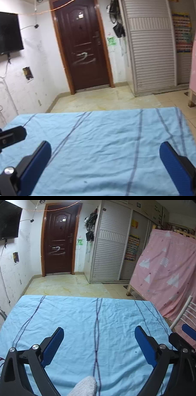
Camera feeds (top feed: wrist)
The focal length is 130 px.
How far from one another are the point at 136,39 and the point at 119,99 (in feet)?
3.215

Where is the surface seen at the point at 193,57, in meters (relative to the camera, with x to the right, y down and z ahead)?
(1.129, -0.511, 1.234)

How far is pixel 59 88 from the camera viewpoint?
8.958 ft

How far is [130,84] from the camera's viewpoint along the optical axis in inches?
89.25

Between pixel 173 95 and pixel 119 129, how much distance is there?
77.89 inches

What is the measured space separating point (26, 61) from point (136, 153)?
78.64 inches

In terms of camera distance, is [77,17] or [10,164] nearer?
[10,164]

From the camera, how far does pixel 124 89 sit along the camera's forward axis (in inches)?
96.41

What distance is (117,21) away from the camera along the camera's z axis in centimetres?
172.4

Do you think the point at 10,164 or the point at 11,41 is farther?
the point at 11,41

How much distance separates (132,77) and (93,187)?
1.922 metres

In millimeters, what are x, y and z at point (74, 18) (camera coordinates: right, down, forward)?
(-460, -1523, 2190)

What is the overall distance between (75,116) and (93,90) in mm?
2354

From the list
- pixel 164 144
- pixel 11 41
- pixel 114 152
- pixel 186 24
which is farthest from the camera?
pixel 186 24

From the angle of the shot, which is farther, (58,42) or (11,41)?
(58,42)

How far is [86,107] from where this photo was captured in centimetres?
211.8

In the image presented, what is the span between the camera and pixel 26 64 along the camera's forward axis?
5.663 ft

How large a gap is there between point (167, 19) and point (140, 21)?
44.6 cm

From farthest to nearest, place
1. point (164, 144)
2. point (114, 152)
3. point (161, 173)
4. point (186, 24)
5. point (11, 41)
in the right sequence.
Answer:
point (186, 24) > point (11, 41) > point (114, 152) > point (161, 173) > point (164, 144)

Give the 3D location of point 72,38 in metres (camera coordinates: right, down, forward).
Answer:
(-0.507, -1.160, 2.350)

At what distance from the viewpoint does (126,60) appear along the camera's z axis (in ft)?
7.026

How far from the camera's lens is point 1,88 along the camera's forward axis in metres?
1.153

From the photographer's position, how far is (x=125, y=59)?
2.176 meters
